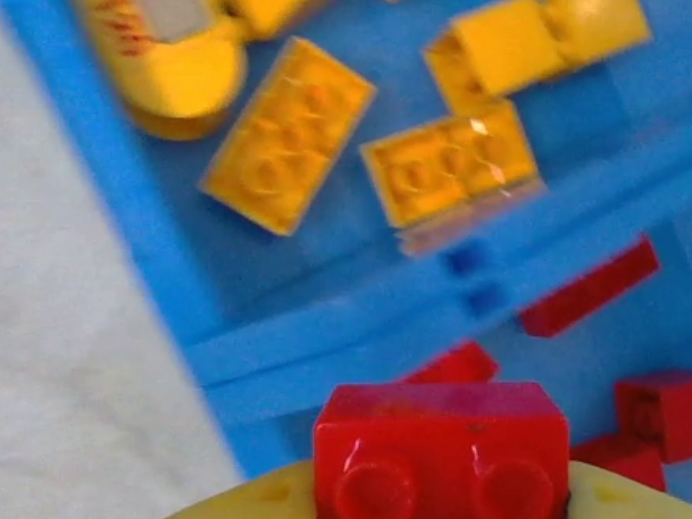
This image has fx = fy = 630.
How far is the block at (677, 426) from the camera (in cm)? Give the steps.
Physical size ≈ 3.8 cm
Edges: (671, 372), (681, 460)
Size in pixels = √((681 − 671)² + (460 − 372)²) = 89 px
Distance from the camera = focal length × physical size / size in pixels = 630 × 3.8 / 89 = 26.9 cm
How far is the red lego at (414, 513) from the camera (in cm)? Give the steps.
Physical size ≈ 2.9 cm
Edges: (318, 513), (565, 513)
Size in pixels = 565 − 318 = 247 px
Distance from the camera = focal length × physical size / size in pixels = 630 × 2.9 / 247 = 7.4 cm
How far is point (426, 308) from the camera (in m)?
0.139
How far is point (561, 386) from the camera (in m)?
0.276
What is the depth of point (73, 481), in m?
0.208
